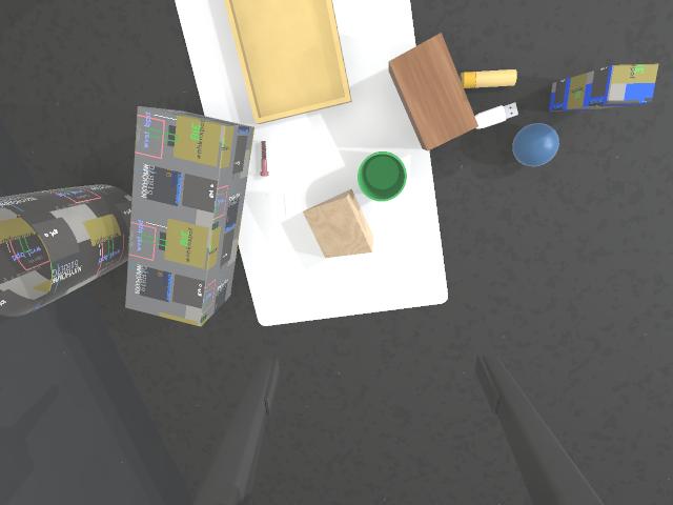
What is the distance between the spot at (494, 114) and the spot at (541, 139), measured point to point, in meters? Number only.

0.052

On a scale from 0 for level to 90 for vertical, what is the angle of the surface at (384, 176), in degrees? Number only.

0

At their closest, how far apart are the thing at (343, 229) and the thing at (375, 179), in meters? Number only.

0.013

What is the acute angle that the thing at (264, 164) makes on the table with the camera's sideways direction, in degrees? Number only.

89

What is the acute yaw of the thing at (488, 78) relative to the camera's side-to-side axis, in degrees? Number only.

2

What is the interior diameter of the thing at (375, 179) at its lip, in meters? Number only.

0.042

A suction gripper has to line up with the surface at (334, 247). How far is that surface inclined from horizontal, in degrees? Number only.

45

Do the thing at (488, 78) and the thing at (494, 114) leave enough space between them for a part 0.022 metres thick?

no

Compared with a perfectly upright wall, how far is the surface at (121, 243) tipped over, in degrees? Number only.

2

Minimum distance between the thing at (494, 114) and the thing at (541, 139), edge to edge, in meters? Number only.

0.015

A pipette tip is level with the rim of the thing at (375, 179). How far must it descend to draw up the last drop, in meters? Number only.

0.042

